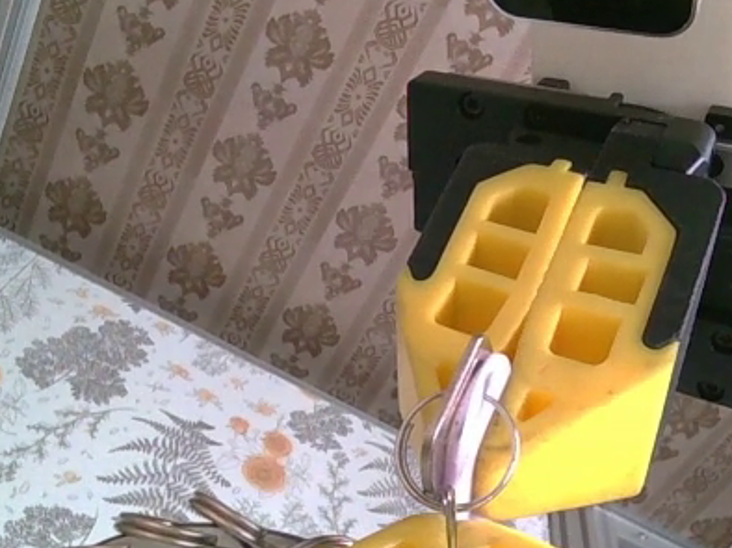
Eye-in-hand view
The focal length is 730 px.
Q: How much extra depth does the point at [225, 281] have over the point at [697, 64], in centimeters? Just the number.
A: 66.3
Q: What's the z-distance of the point at [262, 266] from the camera, in centimeters? Just the number.
A: 79.9
Q: Is the point at [49, 322] set back farther from the camera than the point at [554, 127]? Write 1 for yes and 0 for no.
A: 1
Q: Compute the depth of the point at [543, 147] in camera coordinates. Measure in centimeters. Just the number.
A: 14.9
Q: The point at [262, 266] to the point at [49, 322], how far, in centimeters? Just the number.
A: 21.8
